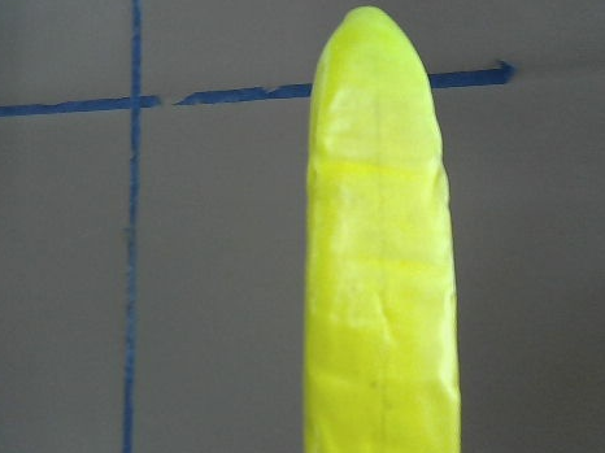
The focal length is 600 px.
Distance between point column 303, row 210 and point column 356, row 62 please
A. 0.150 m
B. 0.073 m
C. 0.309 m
C. 0.309 m
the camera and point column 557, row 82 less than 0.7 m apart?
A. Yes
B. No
A. Yes
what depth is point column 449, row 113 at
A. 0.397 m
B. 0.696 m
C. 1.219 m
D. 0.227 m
A. 0.397 m
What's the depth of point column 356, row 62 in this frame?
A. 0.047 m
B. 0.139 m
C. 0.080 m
B. 0.139 m
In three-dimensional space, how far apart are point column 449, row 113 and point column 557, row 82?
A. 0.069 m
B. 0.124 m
A. 0.069 m
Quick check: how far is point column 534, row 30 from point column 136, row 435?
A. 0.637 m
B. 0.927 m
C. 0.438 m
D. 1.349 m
C. 0.438 m
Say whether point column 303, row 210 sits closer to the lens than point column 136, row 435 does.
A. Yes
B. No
A. Yes
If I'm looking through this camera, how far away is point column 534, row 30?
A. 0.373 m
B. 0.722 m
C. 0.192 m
A. 0.373 m
